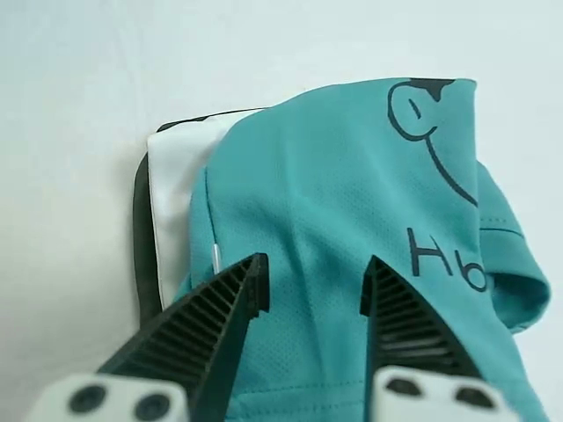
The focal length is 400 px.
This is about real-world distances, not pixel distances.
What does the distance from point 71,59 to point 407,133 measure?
0.213 meters

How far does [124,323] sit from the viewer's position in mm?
196

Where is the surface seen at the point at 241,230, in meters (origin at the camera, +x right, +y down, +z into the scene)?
(-0.018, 0.007, 0.149)

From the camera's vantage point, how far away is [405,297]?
0.107 metres

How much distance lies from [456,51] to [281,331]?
24.5cm

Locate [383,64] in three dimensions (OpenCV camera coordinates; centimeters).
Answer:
(6.4, -10.0, 27.2)

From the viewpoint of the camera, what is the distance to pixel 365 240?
143 millimetres

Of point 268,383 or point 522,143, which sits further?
point 522,143

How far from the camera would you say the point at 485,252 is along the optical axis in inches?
6.56

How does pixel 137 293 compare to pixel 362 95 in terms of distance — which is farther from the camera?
pixel 137 293

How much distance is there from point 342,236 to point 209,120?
9.3 centimetres

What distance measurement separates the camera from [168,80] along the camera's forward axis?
25.1 centimetres

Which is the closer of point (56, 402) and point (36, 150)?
point (56, 402)

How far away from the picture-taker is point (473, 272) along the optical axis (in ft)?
0.530

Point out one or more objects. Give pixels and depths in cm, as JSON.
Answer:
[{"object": "teal shirt", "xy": [343, 221], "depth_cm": 14.5}]

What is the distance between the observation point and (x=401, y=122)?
0.168m

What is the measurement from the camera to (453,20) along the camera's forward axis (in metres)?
0.293

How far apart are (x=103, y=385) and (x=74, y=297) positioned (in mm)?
146
